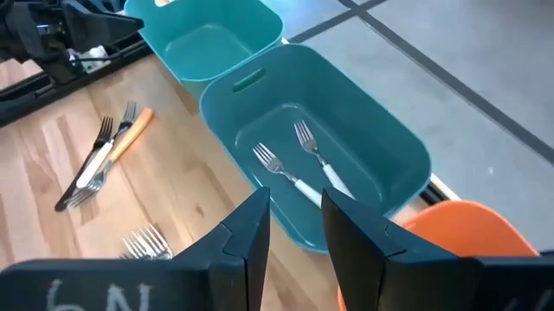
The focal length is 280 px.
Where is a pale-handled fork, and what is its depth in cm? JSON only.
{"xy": [87, 191], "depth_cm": 45.3}
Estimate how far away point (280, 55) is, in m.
0.42
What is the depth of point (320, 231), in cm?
39.6
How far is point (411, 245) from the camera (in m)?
0.07
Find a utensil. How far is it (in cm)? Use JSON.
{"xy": [125, 123], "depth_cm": 51.2}
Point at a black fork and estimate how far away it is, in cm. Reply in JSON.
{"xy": [105, 133], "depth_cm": 50.5}
